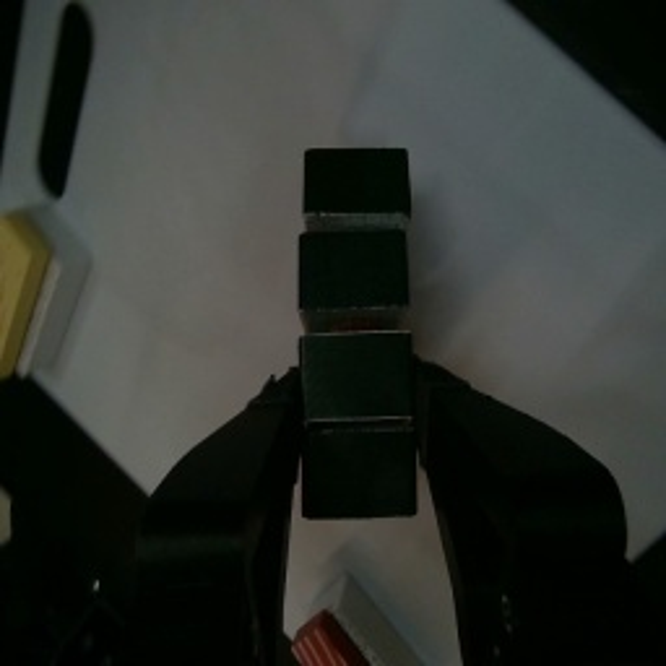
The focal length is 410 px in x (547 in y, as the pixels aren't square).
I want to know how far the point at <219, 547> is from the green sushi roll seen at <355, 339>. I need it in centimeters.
7.0 centimetres.
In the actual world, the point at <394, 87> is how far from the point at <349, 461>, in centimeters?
11.5 centimetres.
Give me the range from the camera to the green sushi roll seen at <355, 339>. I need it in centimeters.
12.9 centimetres.
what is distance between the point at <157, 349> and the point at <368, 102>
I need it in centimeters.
15.5 centimetres.
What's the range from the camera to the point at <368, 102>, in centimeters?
17.2 centimetres.
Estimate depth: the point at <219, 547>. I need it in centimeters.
7.0 centimetres.
